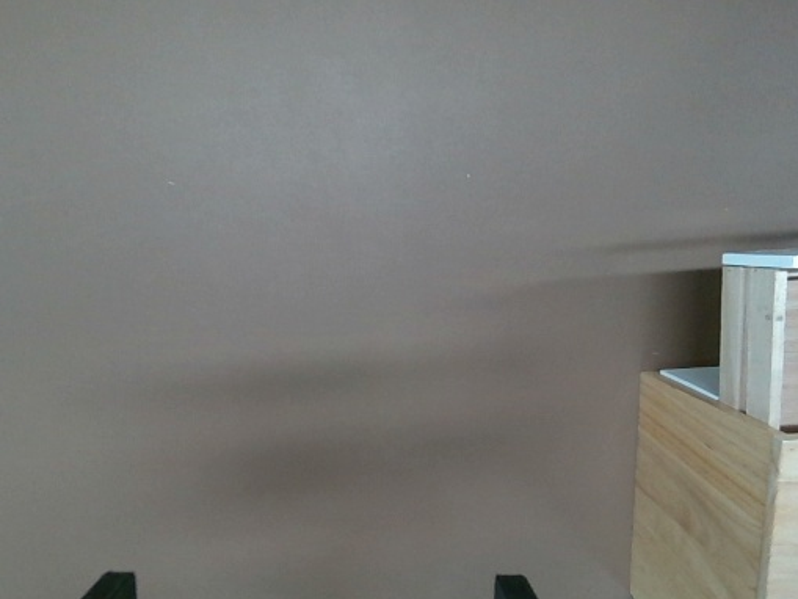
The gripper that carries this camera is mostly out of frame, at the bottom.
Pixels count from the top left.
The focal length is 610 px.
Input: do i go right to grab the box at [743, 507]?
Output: yes
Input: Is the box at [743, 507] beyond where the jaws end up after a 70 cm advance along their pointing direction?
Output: no
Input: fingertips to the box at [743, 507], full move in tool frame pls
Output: 30.2 cm right, 7.7 cm down, 28.5 cm forward
